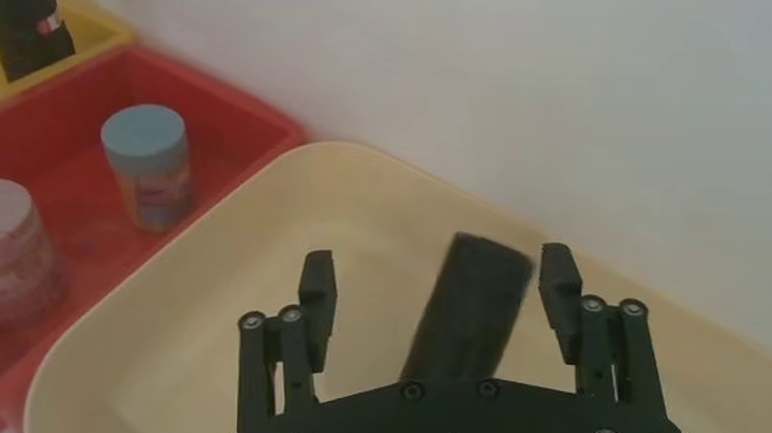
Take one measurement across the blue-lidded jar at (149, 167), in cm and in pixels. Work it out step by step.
Actual size ≈ 4.3 cm
Opposite edges: (118, 178), (187, 156)
Size in the image = sqrt((187 - 118)^2 + (178 - 156)^2) = 72 px
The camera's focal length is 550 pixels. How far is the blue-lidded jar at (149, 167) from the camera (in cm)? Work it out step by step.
Distance from the camera = focal length * actual size / size in the image = 550 * 4.3 / 72 = 32.8 cm
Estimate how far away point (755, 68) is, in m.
0.236
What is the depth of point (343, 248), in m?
0.398
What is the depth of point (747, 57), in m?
0.236
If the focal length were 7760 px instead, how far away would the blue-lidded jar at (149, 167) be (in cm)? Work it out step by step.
Distance from the camera = focal length * actual size / size in the image = 7760 * 4.3 / 72 = 463.4 cm
